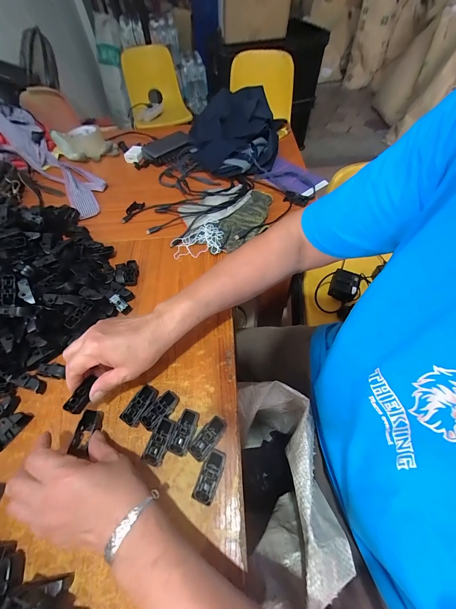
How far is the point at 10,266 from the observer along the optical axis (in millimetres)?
426

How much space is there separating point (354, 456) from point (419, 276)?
0.201 m

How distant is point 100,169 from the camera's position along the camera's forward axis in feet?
2.184

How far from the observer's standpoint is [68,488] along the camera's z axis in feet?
0.760

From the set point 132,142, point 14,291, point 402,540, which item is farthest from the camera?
point 132,142

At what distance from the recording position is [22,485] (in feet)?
0.799

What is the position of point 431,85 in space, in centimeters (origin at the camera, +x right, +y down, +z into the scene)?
(140.0, -150.2, 180.7)

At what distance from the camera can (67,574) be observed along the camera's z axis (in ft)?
0.865

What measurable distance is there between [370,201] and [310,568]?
1.291ft

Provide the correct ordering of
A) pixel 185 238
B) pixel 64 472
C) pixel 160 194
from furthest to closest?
pixel 160 194 → pixel 185 238 → pixel 64 472

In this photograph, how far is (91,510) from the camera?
229 mm

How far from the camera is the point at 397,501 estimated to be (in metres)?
0.225

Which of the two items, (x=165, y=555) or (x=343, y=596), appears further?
(x=343, y=596)

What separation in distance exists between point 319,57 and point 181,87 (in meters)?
1.120

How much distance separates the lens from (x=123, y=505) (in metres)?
0.235

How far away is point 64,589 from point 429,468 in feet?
1.144

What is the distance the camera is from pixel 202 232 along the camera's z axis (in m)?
0.505

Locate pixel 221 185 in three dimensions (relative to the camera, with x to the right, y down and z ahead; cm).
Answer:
(-1.5, -28.4, 62.6)

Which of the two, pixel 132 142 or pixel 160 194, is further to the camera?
pixel 132 142

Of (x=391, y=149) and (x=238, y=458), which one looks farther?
(x=238, y=458)

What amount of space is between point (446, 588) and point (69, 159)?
3.157 ft

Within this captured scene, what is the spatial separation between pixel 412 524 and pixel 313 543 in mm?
131

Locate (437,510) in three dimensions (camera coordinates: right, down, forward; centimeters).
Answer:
(15.8, 15.5, 19.9)
